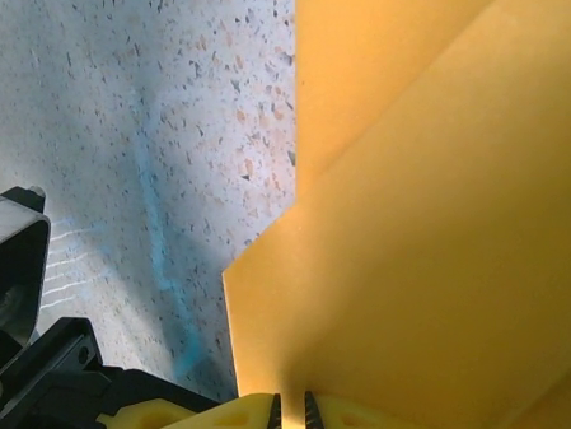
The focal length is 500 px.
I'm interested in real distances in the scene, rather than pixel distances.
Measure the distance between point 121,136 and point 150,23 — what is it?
0.172ft

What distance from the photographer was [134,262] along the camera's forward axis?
20.4 cm

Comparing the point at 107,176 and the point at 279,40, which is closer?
the point at 279,40

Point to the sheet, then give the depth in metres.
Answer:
(476, 203), 0.068 metres

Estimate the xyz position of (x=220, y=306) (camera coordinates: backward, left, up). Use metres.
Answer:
(-0.147, 0.019, -0.027)

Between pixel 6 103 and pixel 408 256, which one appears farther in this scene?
pixel 6 103

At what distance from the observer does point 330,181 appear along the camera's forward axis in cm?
8.2

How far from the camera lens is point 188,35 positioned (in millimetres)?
122

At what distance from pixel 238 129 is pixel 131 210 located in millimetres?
91

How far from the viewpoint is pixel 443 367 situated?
7.7 centimetres

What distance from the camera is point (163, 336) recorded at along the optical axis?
19.9 centimetres

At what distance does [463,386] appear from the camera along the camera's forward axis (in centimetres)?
7.6

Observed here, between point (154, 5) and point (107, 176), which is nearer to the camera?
point (154, 5)

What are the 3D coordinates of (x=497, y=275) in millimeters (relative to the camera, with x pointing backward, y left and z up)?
(-68, -29, -8)

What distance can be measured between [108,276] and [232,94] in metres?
0.160

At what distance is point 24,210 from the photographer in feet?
0.358

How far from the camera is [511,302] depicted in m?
0.068
